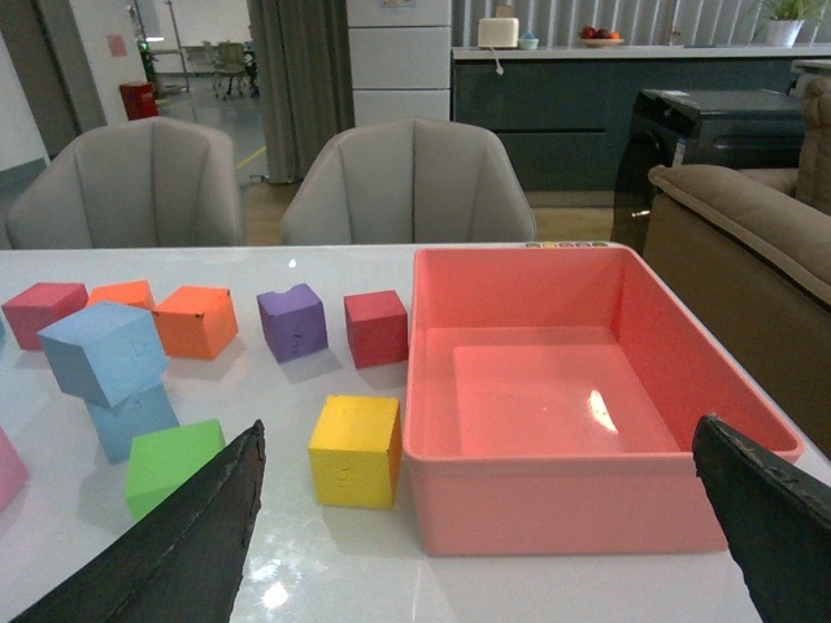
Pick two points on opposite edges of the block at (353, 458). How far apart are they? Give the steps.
True size ≈ 8.4 cm
Endpoints: (352, 505), (356, 396)
Apparent size = sqrt((356 - 352)^2 + (505 - 396)^2) = 109 px
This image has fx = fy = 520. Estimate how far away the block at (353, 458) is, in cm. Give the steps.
Distance from the camera = focal length * true size / apparent size = 520 * 8.4 / 109 = 40.1 cm
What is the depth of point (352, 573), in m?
0.361
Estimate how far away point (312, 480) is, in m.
0.433
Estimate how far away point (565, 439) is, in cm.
46.9
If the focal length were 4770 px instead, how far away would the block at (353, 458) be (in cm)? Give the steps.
Distance from the camera = focal length * true size / apparent size = 4770 * 8.4 / 109 = 367.6 cm
